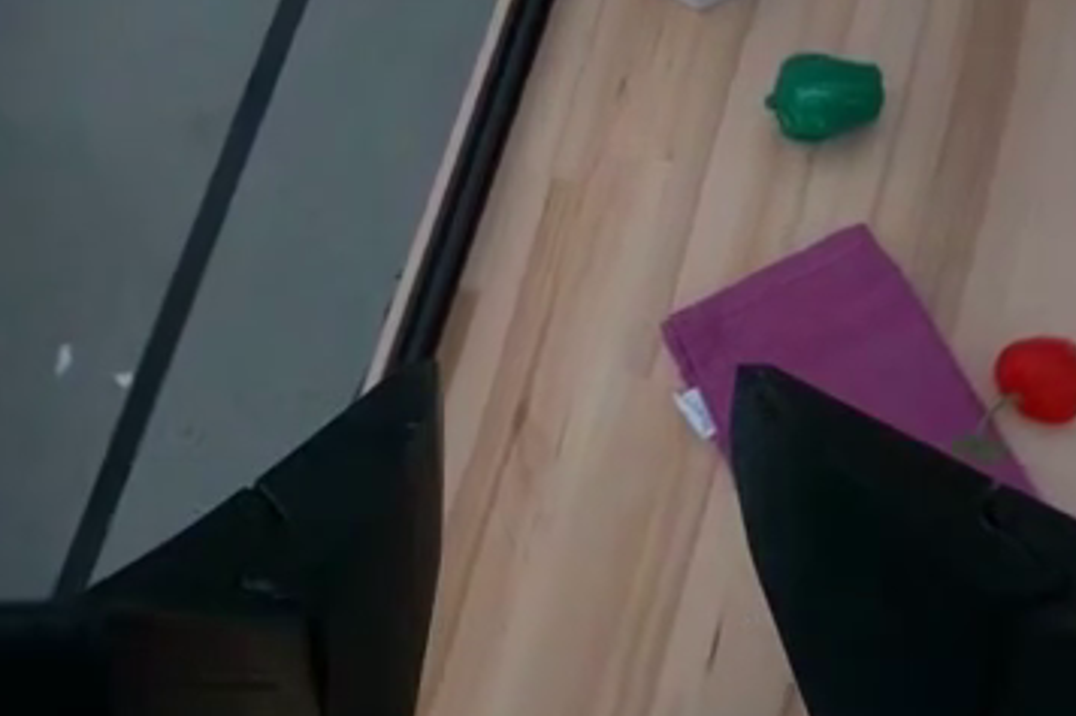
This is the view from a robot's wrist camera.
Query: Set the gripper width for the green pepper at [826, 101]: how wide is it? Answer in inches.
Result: 2.3 inches
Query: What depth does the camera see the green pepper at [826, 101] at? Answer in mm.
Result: 497 millimetres
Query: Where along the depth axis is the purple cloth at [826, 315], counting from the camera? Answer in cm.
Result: 49.1 centimetres
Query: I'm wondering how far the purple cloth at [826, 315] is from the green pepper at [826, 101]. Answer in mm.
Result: 109 millimetres
